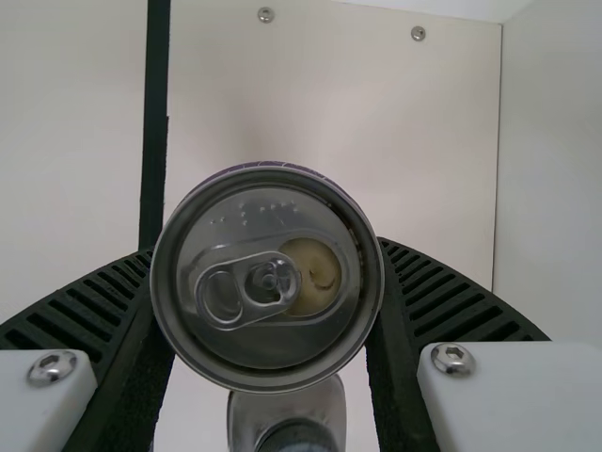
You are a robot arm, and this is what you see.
What depth does the camera see point [60, 190] at?
=> about 29.3 centimetres
Which is farther away in this picture, point [567, 294] or the can at [264, 211]?
=> point [567, 294]
Could you estimate how far point [514, 23] is from the camera?
=> about 33.5 centimetres
